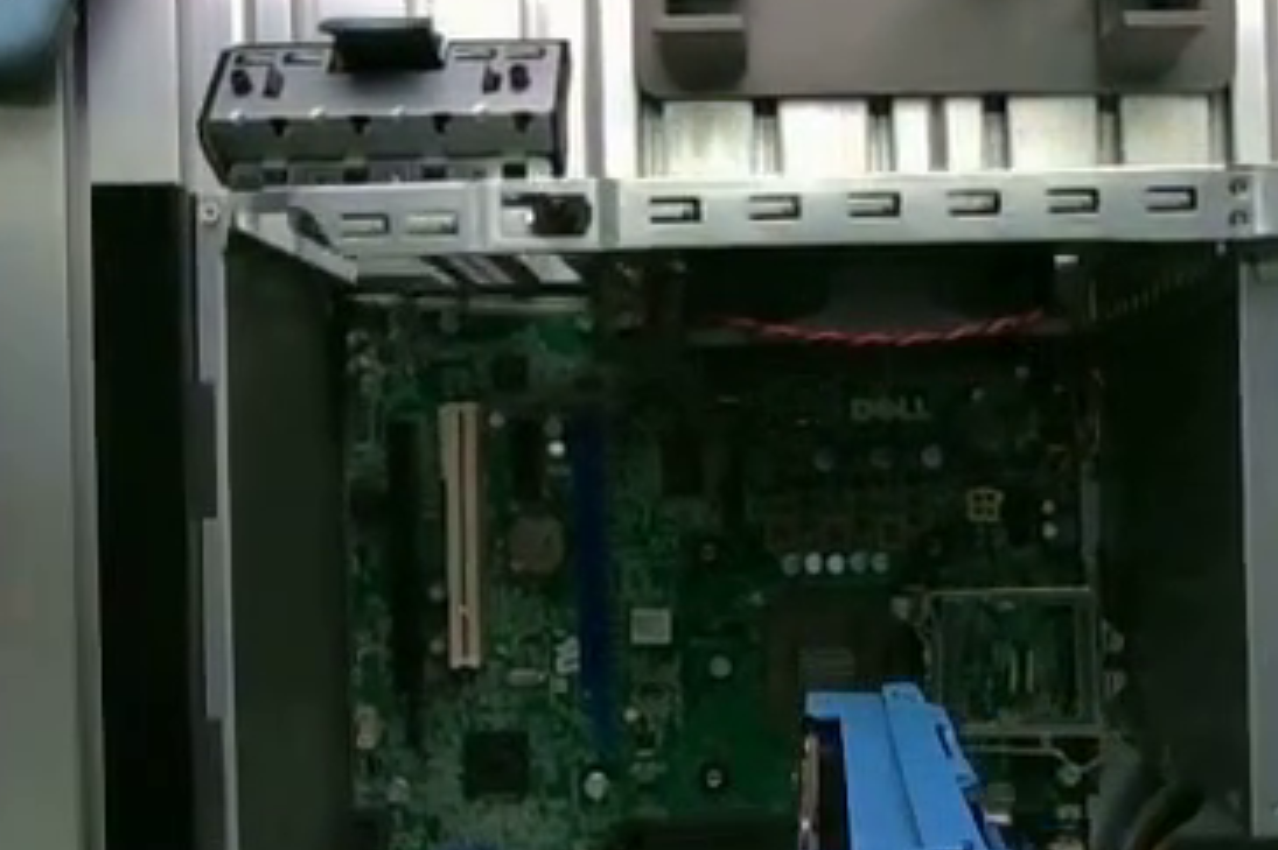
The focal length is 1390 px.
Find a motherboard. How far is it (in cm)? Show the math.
Pixel: (628, 540)
Edge pixels: (354, 667), (1107, 655)
Span in the image = √((1107 − 354)² + (667 − 655)²) = 753 px
Real span ≈ 24.7 cm
Distance = focal length × real span ÷ span in the image = 1390 × 24.7 ÷ 753 = 45.6 cm
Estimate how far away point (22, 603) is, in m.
0.473
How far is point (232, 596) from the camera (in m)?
0.310
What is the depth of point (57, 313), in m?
0.474
